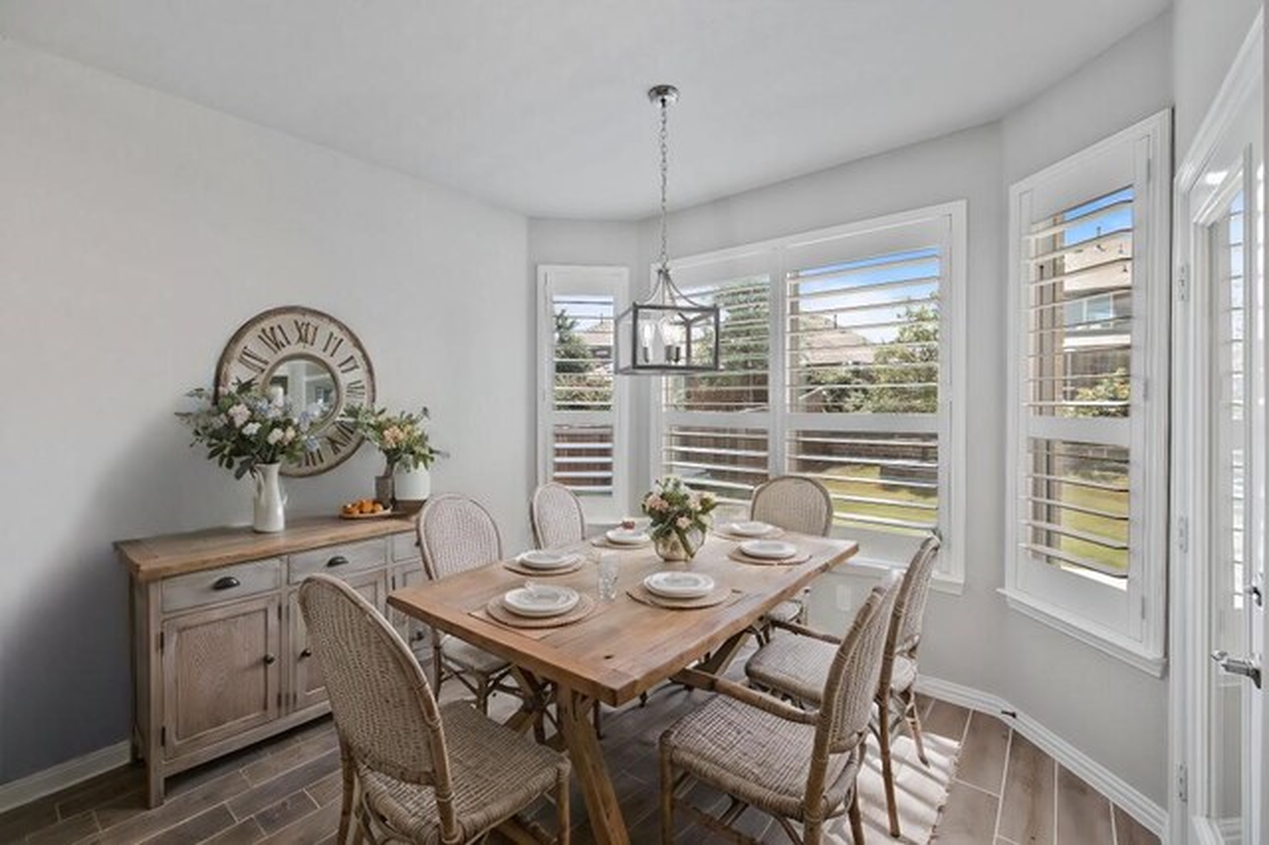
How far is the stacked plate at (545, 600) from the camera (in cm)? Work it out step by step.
Edge pixels: (502, 597), (578, 604)
Real size ≈ 25.0 cm
Size in the image = √((578 - 502)² + (604 - 597)²) = 76 px
Focal length ≈ 590 px
Distance = focal length × real size / size in the image = 590 × 25.0 / 76 = 194.1 cm
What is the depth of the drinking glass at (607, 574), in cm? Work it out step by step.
Edge pixels: (607, 553), (607, 600)
Real size ≈ 16.3 cm
Size in the image = 600 - 553 = 47 px
Distance = focal length × real size / size in the image = 590 × 16.3 / 47 = 204.6 cm
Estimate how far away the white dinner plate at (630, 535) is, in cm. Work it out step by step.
Edge pixels: (604, 536), (651, 539)
Real size ≈ 22.8 cm
Size in the image = √((651 - 604)² + (539 - 536)²) = 47 px
Distance = focal length × real size / size in the image = 590 × 22.8 / 47 = 286.2 cm
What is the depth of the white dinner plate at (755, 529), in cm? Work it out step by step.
Edge pixels: (727, 529), (776, 529)
Real size ≈ 24.8 cm
Size in the image = 776 - 727 = 49 px
Distance = focal length × real size / size in the image = 590 × 24.8 / 49 = 298.6 cm
